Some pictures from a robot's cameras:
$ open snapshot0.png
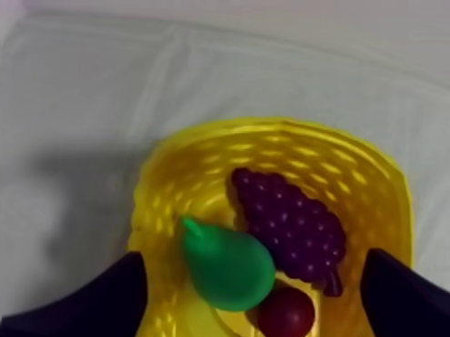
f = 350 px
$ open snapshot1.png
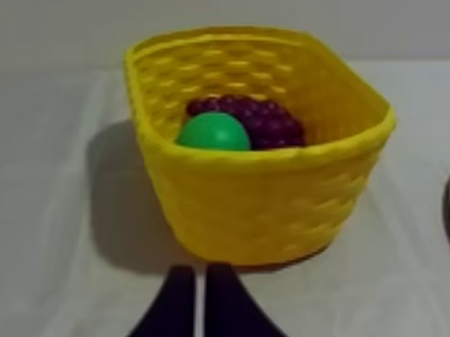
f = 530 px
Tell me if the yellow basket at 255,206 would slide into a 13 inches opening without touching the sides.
yes
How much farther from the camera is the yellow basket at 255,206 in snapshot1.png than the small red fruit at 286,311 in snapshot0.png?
3.9 inches
